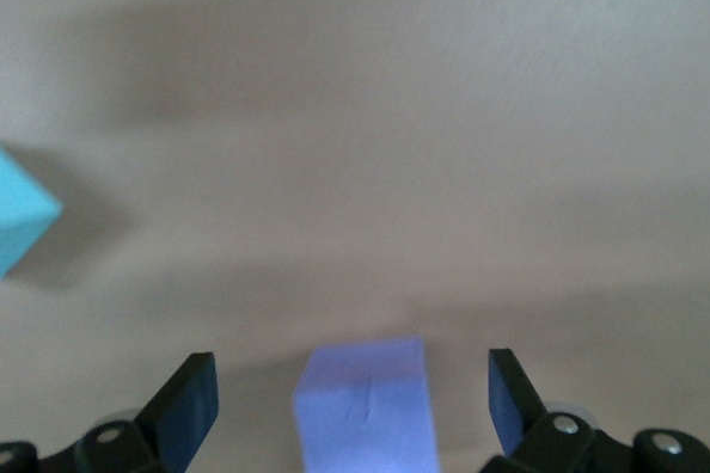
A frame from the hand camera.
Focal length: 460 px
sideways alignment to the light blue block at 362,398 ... 0.1 cm to the right
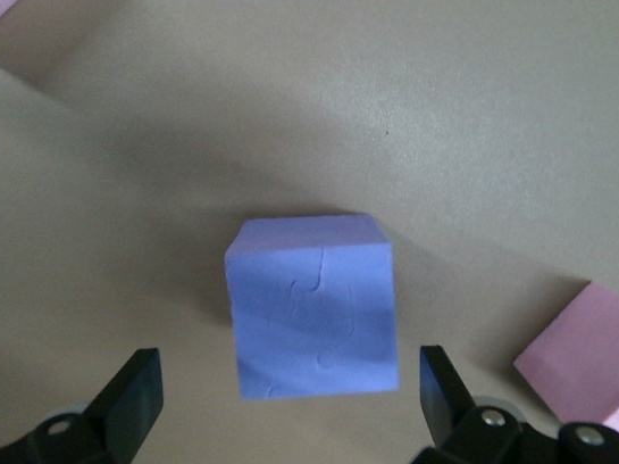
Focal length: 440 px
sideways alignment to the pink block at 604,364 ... 12.9 cm to the right
